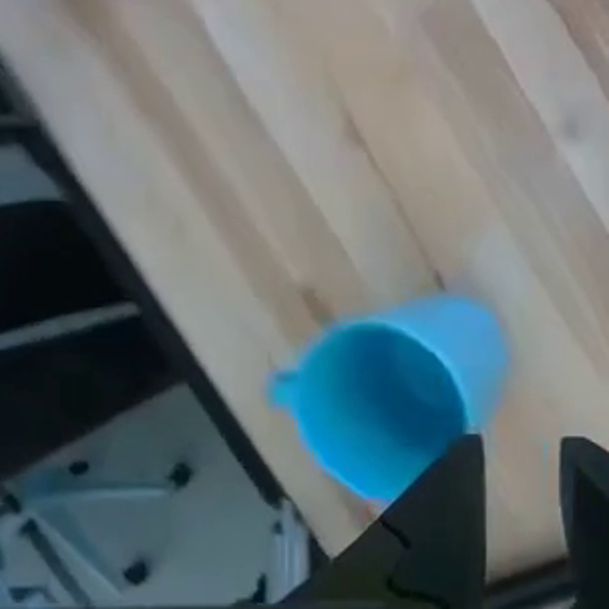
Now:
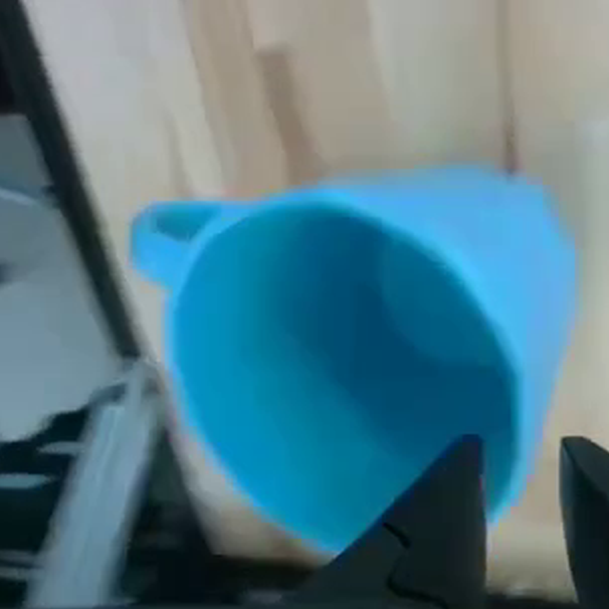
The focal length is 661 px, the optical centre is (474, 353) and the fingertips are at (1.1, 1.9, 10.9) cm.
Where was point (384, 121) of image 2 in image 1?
[369, 294]
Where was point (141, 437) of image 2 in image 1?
[300, 550]
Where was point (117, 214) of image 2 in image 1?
[245, 397]
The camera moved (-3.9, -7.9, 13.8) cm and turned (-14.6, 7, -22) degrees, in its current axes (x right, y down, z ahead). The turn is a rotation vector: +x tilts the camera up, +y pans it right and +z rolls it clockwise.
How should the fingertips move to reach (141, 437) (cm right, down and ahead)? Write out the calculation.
Same point in image 1: (300, 550)
Lens distortion: small
Corrected for the turn = (300, 550) rotated by (14.6, -7, 22) degrees = (187, 289)
Disparity in y = 289 - 437 = -148 px
Pixels from centre = 289 - 353 = -64 px
Depth = (focal length × move down - pixels from centre × move ahead) / disparity = (661 × (-7.9) - (-64) × 13.8) / (-148) = (-5221.9 - (-883.2)) / (-148) = -4338.7 / (-148) = 29.3 cm
Right of the camera = (x - centre x) × depth / focal length = (141 - 474) × 29.3 / 661 = -14.8 cm
Down from the camera = (y - centre y) × depth / focal length = (437 - 353) × 29.3 / 661 = 3.7 cm
From the fingertips = (right, down, depth) - fingertips = (-14.8, 3.7, 29.3) - (1.1, 1.9, 10.9) = (-15.9, 1.8, 18.4) cm
If I closed now, would that point be between the fingertips? no
